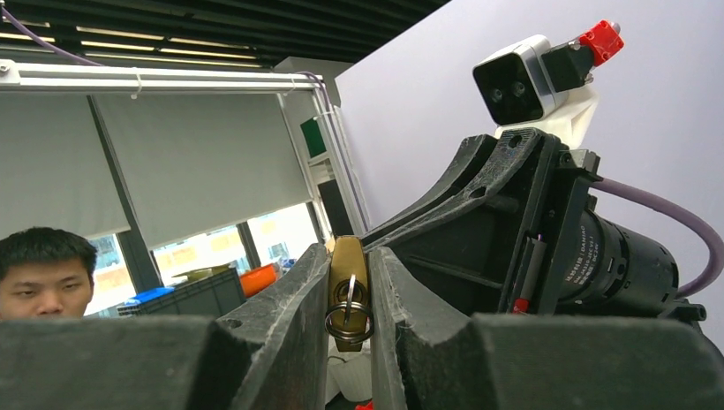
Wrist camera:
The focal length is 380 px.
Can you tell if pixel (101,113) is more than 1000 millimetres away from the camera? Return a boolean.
True
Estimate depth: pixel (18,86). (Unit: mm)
Approx. 459 millimetres.
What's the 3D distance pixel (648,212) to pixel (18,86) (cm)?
Approx. 84.2 centimetres.
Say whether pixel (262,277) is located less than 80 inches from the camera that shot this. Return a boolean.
False
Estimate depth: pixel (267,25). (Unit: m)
Approx. 2.584 metres.
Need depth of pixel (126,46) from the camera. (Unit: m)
Approx. 2.355 metres.
